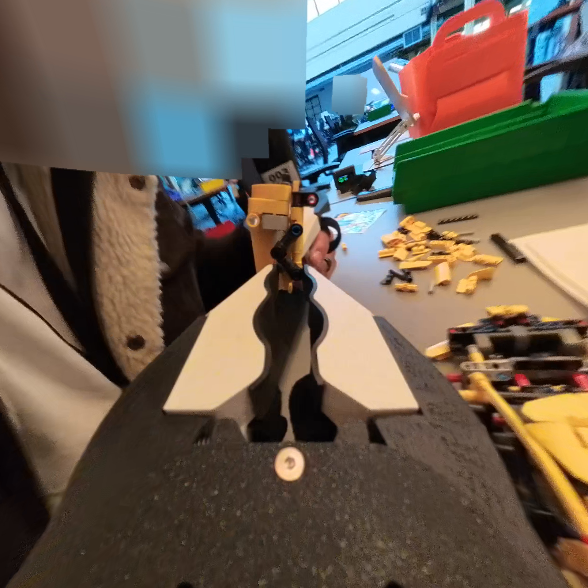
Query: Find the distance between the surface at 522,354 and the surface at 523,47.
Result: 102.1 centimeters
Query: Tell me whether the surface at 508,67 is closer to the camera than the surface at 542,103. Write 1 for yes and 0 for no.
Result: 0
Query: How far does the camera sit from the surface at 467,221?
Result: 39.1 centimeters
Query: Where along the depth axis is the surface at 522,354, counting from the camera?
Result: 18.4 centimeters
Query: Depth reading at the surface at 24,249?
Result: 17.8 centimeters
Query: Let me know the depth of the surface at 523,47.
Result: 69.7 centimeters
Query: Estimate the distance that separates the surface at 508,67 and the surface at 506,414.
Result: 107.9 centimeters
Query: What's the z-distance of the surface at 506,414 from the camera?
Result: 11.5 centimeters
